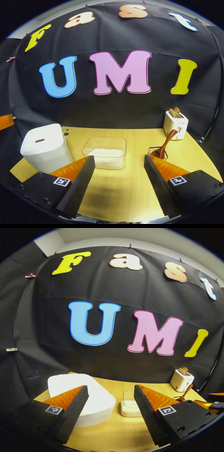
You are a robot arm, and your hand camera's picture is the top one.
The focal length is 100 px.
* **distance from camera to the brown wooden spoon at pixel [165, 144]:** 38.0 centimetres
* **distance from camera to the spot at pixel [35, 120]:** 77.6 centimetres
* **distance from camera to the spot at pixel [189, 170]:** 29.1 centimetres
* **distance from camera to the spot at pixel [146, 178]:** 32.6 centimetres
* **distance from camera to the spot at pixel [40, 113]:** 73.2 centimetres
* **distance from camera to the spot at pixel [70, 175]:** 8.2 centimetres
